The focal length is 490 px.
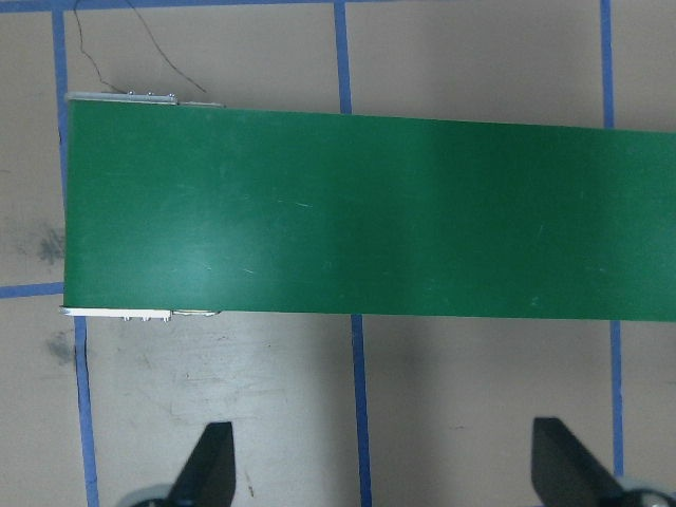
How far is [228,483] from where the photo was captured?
5.51 inches

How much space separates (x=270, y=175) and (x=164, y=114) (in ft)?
0.291

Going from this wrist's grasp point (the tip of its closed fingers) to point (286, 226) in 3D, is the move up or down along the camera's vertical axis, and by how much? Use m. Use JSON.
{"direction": "up", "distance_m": 0.078}

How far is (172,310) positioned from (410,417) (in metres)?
0.233

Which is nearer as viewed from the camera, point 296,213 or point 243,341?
point 296,213

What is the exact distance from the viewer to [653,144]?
1.276 feet

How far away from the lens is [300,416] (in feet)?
1.441

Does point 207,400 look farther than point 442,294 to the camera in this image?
Yes

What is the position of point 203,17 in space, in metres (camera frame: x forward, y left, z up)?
(0.424, 0.121, 0.205)

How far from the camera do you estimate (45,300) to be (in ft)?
1.383

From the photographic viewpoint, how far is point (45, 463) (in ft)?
1.395

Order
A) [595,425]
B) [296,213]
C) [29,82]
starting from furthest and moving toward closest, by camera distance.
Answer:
1. [595,425]
2. [29,82]
3. [296,213]

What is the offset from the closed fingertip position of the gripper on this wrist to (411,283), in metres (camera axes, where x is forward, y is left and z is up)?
(0.213, -0.041, 0.035)

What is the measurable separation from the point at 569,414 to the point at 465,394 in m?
0.102

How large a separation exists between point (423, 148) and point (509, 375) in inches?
8.97

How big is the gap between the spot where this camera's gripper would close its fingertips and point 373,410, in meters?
0.296

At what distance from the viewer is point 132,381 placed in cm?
42.8

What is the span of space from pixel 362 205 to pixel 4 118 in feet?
1.040

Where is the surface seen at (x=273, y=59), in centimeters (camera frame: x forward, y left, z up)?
(42.9, 6.1, 17.0)

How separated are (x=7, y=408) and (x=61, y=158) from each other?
221mm

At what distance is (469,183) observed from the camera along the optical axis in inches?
14.92

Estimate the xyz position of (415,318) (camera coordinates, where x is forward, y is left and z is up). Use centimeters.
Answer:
(44.4, -6.6, -6.0)

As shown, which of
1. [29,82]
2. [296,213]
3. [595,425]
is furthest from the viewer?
[595,425]

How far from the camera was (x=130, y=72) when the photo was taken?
42.1cm

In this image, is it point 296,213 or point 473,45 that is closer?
point 296,213

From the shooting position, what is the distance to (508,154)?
0.381m

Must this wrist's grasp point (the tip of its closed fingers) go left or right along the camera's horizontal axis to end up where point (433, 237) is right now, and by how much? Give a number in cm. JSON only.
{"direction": "right", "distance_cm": 5.8}
